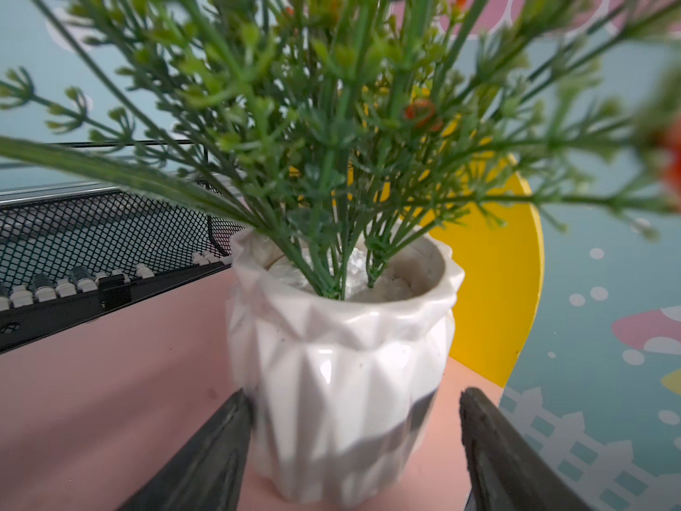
Along the camera's viewing axis, the surface at x=61, y=343 is 15.7 cm out.
The depth of the surface at x=223, y=294 is 20.3 cm.
Between the surface at x=138, y=378 and the surface at x=656, y=287, the one more in the foreground is the surface at x=138, y=378.
The surface at x=24, y=33 is more remote from the camera than the surface at x=130, y=457 by 11.4 cm.
In camera coordinates, the surface at x=499, y=351 has a depth of 16.0 cm.
The 3D distance between the surface at x=130, y=457 and the surface at x=656, y=287 comes to 52.7 cm.
